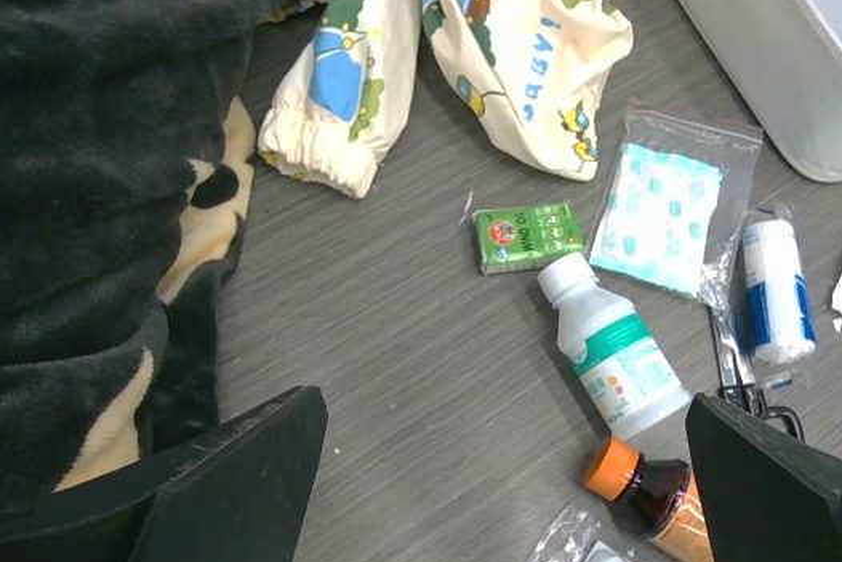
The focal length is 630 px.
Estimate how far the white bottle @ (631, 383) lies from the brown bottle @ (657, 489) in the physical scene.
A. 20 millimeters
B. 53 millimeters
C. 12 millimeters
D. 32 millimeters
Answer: B.
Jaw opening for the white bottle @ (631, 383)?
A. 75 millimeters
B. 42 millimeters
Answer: B.
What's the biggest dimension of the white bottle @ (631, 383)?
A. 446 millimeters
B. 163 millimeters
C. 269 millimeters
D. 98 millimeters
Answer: D.
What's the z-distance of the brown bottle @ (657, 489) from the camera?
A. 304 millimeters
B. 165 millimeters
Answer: A.
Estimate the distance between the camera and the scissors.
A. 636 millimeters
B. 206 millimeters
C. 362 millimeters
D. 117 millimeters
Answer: C.
